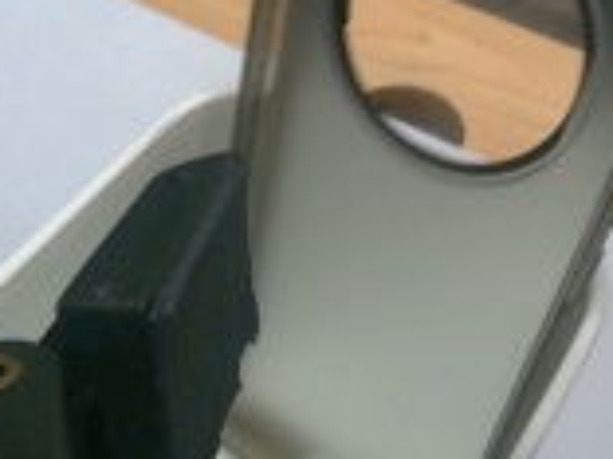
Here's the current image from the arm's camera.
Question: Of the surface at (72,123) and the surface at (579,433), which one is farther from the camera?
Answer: the surface at (72,123)

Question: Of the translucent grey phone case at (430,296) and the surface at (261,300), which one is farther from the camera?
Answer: the surface at (261,300)

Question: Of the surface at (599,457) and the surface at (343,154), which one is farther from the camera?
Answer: the surface at (599,457)

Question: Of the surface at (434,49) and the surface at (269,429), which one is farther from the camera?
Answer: the surface at (434,49)

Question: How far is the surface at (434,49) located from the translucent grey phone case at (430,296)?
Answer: 21.8 cm

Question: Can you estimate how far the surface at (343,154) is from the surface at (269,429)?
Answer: 8.8 cm

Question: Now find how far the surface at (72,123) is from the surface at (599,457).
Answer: 21.1 cm

